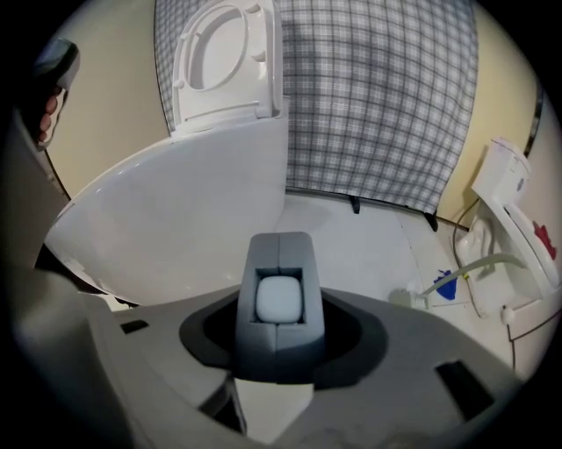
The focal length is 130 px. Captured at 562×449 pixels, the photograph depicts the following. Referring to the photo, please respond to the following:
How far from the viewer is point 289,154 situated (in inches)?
24.72

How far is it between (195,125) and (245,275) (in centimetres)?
47.1

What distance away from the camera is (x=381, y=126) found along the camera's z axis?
16.26 inches

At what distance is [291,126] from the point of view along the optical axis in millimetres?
529

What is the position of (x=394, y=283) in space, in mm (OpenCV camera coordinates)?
(443, 242, 399)

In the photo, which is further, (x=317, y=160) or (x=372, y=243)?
(x=317, y=160)

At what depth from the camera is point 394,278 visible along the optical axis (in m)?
0.413

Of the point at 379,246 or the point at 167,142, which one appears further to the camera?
the point at 379,246

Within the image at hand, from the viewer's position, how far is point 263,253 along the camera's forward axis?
0.301ft

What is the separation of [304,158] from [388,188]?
1.583 feet

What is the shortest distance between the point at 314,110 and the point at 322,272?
663 millimetres

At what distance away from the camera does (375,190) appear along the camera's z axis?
621mm

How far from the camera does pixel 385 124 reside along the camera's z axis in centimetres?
40.2

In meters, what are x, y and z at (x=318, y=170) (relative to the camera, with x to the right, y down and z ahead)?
(0.189, -0.266, 0.644)

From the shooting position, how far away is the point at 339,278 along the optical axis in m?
0.443

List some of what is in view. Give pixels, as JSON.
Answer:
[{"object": "brush handle", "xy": [54, 117]}]

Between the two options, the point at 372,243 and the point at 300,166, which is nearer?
the point at 372,243

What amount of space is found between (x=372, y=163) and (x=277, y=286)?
2.339 feet
